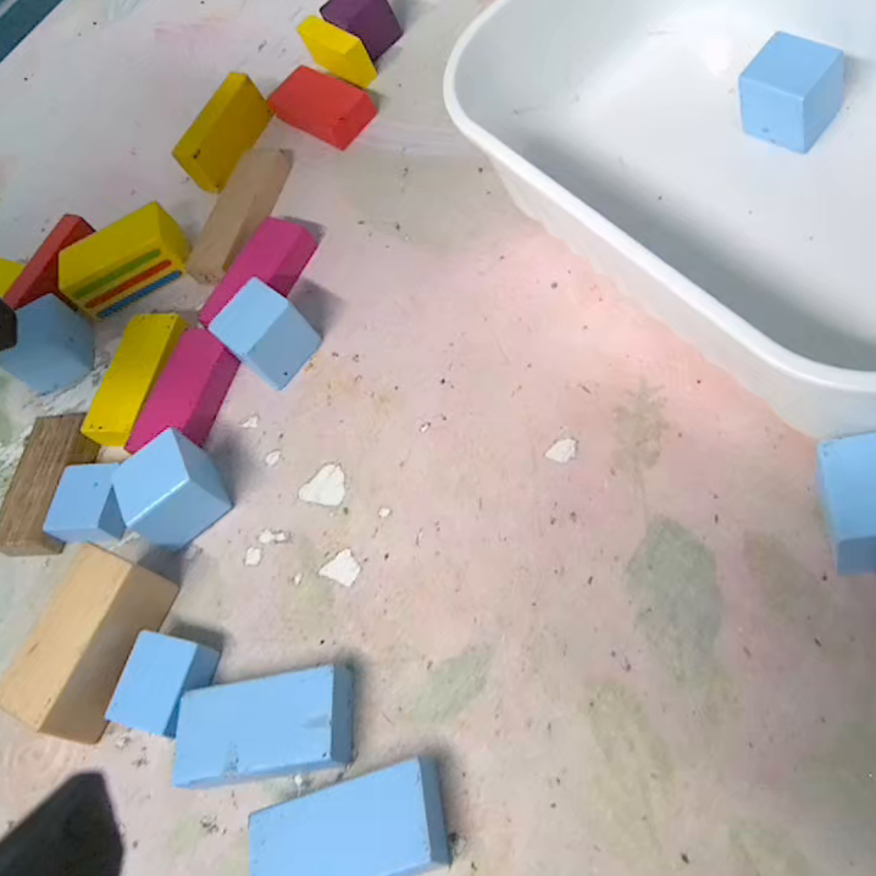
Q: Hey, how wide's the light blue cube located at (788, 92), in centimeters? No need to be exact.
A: 4 cm
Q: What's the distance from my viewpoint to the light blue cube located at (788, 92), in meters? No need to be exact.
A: Its depth is about 0.33 m.
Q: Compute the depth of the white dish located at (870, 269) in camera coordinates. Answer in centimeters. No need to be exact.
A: Approximately 31 cm.
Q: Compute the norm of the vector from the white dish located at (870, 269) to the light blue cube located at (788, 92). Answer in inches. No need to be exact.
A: About 3 in.
